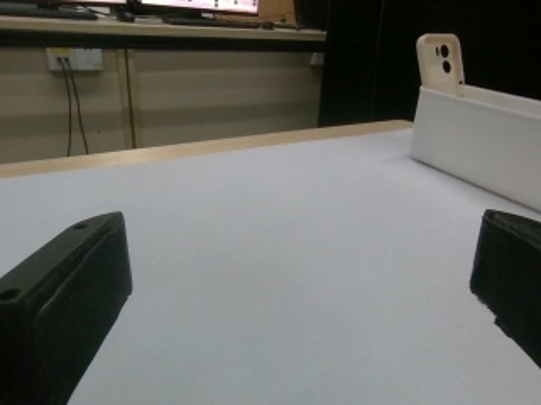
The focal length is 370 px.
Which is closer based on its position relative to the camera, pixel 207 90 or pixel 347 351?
pixel 347 351

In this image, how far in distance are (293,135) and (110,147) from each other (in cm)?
109.5

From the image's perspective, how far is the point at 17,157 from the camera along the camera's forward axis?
1.278 m

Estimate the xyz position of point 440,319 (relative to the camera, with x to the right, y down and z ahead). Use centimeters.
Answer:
(11.1, 7.7, 24.2)

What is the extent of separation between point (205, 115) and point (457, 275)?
58.85 inches

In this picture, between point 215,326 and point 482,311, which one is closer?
point 215,326

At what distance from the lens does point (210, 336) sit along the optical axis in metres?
0.214

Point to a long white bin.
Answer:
(531,159)

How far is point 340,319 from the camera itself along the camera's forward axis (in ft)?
0.769

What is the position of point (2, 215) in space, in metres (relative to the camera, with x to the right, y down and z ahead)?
(-0.223, 0.011, 0.300)

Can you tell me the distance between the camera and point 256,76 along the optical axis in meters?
1.699

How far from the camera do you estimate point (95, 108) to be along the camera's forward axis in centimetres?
135.8

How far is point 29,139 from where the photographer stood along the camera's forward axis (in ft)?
4.177

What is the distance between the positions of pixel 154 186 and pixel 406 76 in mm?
1269

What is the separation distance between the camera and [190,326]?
0.219 meters

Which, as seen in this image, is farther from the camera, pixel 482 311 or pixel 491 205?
pixel 491 205

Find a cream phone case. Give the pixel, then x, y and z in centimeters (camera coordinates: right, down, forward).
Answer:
(440, 59), at (22.7, -19.1, 49.2)

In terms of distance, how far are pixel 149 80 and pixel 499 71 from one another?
3.954 ft

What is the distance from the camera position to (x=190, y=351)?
0.667ft
